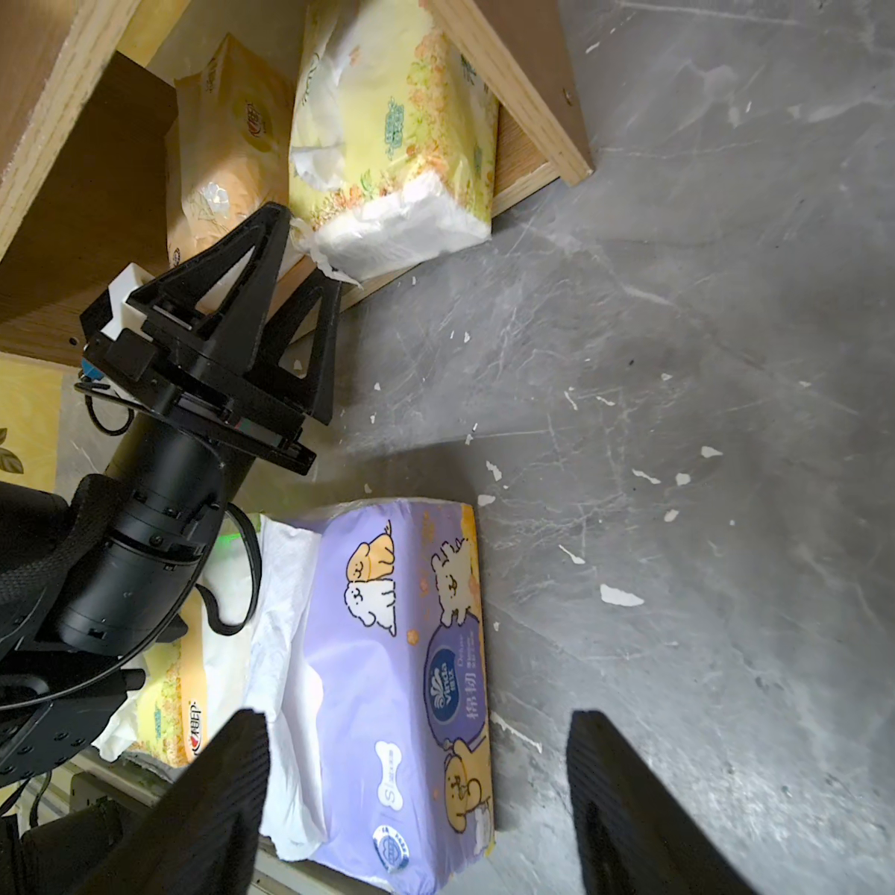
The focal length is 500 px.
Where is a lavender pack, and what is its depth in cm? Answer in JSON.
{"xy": [398, 658], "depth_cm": 18.6}
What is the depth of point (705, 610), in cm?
18.0
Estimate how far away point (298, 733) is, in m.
0.20
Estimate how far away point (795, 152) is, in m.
0.18
